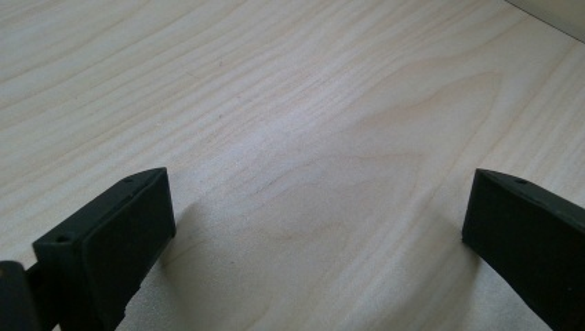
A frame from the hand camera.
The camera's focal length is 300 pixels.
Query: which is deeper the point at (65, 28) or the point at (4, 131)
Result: point at (65, 28)
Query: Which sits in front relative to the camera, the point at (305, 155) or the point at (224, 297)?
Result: point at (224, 297)
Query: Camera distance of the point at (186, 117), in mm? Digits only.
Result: 117
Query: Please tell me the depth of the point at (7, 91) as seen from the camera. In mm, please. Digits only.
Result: 121
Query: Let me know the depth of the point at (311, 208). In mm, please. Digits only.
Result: 102
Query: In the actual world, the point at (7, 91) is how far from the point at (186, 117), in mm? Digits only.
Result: 75
